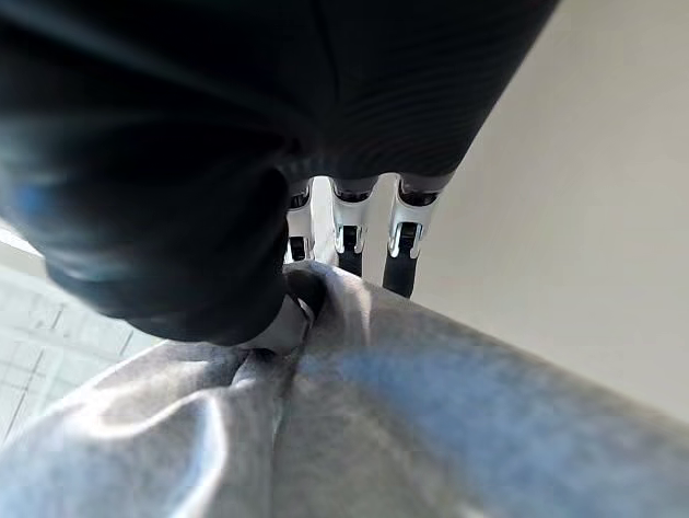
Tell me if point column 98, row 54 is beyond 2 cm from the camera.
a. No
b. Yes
b
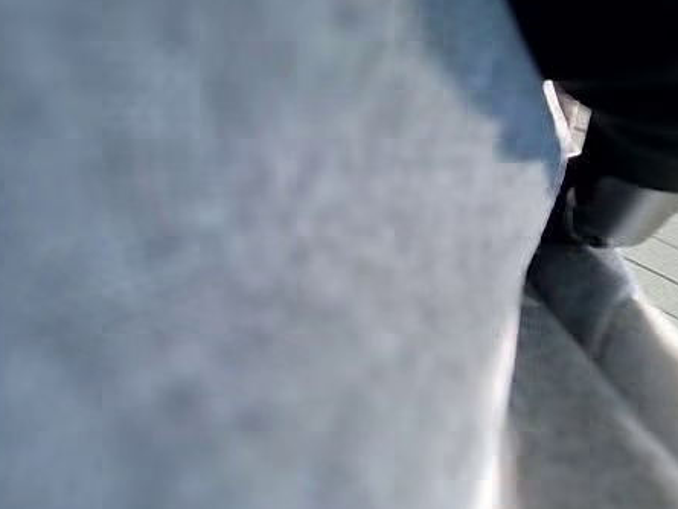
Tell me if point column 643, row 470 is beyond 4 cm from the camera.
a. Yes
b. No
a
